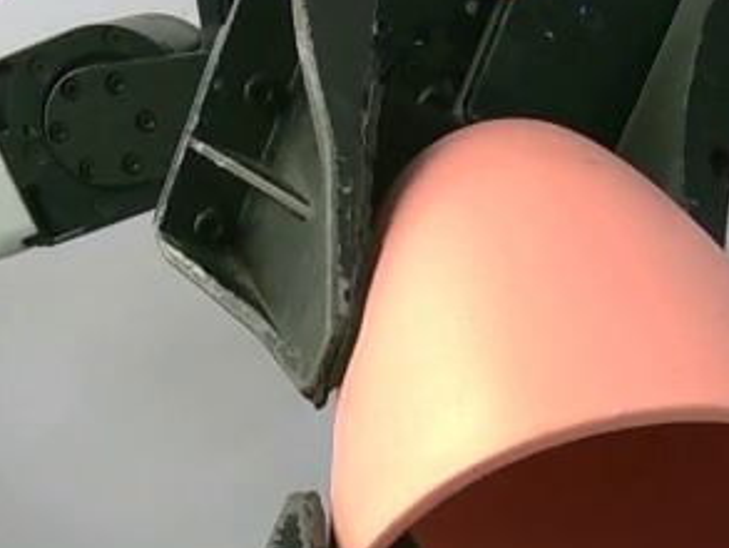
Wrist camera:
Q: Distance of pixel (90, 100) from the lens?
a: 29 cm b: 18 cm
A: a
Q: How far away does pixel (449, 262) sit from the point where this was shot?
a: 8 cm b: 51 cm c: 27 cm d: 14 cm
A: d
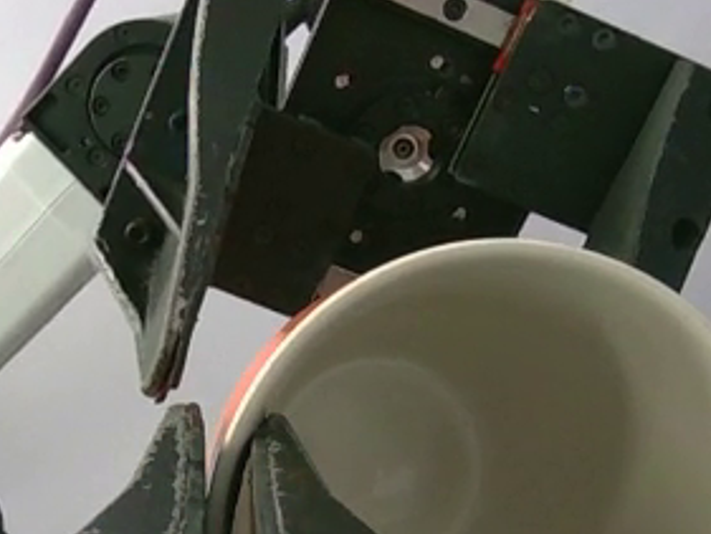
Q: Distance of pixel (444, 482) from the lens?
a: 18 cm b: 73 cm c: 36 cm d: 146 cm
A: a
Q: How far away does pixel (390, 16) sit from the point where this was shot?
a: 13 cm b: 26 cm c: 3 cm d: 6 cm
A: b
